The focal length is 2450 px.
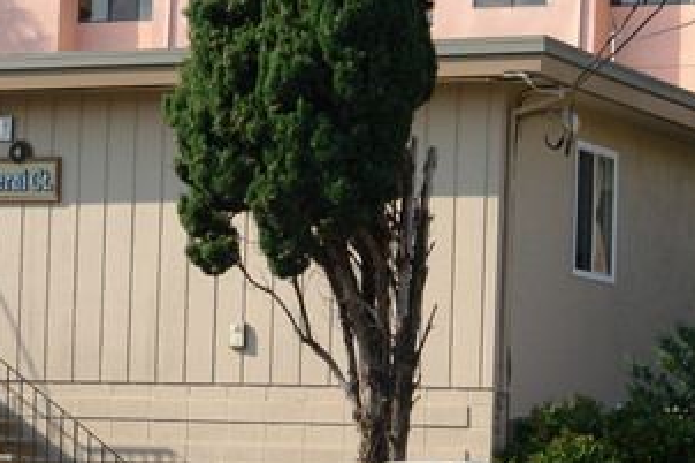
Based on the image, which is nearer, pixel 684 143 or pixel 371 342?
pixel 371 342

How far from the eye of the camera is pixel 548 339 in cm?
2378

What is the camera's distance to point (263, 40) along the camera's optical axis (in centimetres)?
2088

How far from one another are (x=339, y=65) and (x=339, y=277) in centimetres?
196

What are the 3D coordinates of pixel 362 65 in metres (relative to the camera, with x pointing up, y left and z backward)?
(1.38, -0.12, -20.42)

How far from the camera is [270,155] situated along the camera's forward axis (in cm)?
2061

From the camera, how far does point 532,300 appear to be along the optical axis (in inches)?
924

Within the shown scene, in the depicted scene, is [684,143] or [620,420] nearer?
[620,420]

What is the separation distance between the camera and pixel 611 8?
157 feet

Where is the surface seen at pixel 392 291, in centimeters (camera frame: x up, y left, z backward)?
(-53, -39, -2158)

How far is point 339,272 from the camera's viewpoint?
2118 centimetres

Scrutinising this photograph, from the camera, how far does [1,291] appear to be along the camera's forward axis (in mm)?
24722

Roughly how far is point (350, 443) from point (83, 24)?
29.6 meters

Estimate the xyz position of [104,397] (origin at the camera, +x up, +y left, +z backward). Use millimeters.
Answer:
(-1649, 2414, -24253)

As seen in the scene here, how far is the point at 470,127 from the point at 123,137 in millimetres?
3658

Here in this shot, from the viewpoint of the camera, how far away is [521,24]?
157 ft

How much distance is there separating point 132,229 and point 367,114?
4.39 meters

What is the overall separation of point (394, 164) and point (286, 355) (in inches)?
135

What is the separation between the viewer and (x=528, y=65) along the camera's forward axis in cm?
2225

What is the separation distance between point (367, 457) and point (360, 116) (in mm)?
2977
